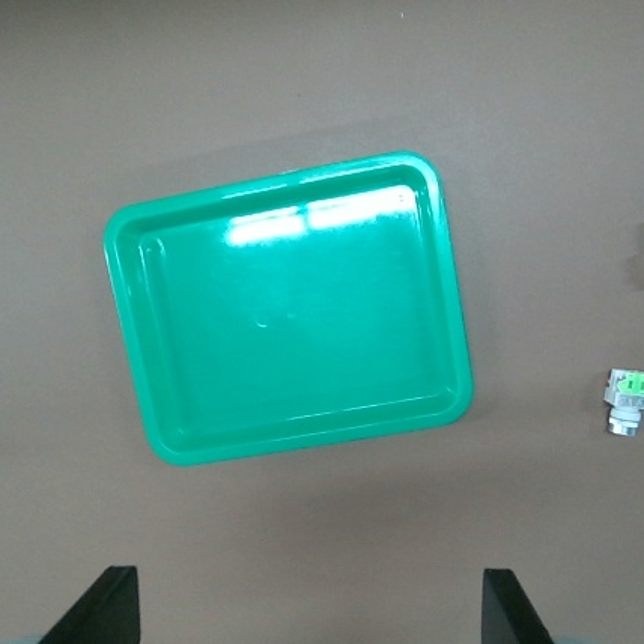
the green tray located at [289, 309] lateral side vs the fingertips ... left
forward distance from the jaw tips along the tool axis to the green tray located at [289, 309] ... 43.8 centimeters
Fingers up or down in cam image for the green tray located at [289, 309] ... up
